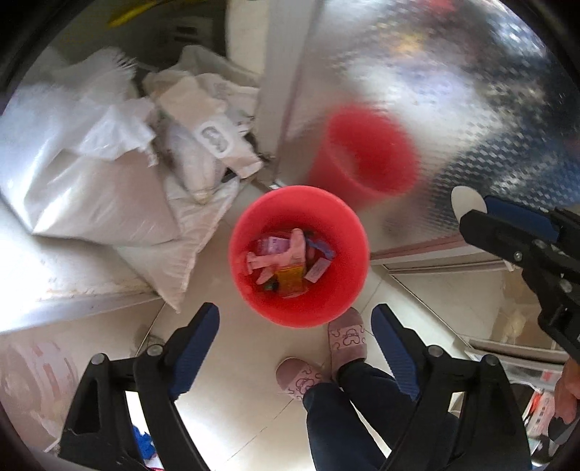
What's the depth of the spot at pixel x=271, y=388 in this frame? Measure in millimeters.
526 mm
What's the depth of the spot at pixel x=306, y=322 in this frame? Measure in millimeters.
333 mm
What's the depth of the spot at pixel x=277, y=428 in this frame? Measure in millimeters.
506 mm
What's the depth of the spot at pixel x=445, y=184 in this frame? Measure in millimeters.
207 mm
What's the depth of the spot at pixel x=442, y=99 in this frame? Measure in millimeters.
127 mm
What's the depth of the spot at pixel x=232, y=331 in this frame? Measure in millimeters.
531 mm
